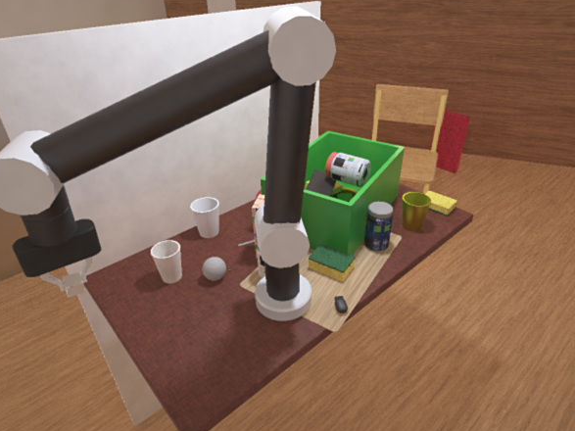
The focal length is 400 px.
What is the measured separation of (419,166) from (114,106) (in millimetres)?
2037

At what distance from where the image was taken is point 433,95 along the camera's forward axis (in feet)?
7.602

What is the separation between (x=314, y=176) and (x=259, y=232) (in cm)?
40.7

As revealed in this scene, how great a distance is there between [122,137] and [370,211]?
61.2 centimetres

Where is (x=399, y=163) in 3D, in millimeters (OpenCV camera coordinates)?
(335, -157, 1177)

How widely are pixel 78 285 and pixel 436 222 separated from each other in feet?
3.028

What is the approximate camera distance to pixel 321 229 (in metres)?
1.005

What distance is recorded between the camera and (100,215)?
3.652ft

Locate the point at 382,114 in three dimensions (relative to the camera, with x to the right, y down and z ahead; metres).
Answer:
(0.603, -0.643, 2.487)

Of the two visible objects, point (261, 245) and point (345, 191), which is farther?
point (345, 191)

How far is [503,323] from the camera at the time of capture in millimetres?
1927

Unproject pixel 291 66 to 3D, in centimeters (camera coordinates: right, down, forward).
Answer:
(0.6, -21.8, 57.2)

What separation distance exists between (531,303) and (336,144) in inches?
58.66

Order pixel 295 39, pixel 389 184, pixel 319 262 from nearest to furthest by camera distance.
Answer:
pixel 295 39 < pixel 319 262 < pixel 389 184

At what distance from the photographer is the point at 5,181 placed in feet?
1.904

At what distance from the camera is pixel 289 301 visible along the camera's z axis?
858mm

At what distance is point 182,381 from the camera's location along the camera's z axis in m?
0.746

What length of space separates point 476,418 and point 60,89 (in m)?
1.782

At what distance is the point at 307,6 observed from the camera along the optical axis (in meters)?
1.283

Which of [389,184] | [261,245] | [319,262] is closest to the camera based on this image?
[261,245]

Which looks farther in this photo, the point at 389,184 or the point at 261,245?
the point at 389,184

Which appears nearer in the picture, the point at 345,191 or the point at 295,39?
the point at 295,39

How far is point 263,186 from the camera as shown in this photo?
1.044 m
